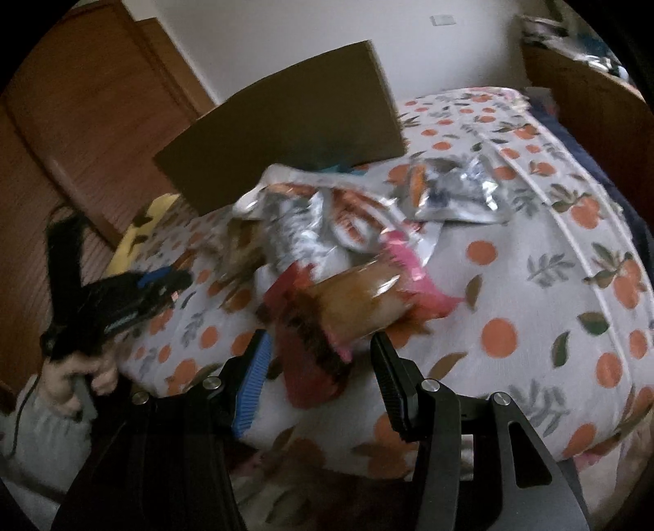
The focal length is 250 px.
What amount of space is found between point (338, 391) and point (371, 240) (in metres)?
0.094

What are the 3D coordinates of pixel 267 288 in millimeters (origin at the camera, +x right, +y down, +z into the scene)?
(-35, 11, 164)

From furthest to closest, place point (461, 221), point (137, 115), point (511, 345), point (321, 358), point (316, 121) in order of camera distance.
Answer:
point (137, 115) → point (316, 121) → point (461, 221) → point (321, 358) → point (511, 345)

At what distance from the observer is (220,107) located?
203mm

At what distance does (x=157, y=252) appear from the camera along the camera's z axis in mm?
357

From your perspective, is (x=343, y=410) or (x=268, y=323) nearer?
(x=343, y=410)

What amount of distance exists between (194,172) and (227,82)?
2048 mm

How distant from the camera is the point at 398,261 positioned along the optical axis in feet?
0.420

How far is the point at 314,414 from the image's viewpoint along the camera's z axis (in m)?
0.116

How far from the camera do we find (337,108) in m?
0.198

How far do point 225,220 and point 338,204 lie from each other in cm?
18.0

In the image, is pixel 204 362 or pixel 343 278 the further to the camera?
pixel 204 362

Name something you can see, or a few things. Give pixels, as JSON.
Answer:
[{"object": "wooden wardrobe", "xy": [82, 123]}]

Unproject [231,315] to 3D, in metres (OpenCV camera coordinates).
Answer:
(-0.070, 0.035, 0.188)

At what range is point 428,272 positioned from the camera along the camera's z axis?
14.2 cm

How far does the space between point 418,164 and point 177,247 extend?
32.9 centimetres

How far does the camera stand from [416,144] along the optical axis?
0.236m

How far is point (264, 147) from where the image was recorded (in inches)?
9.63
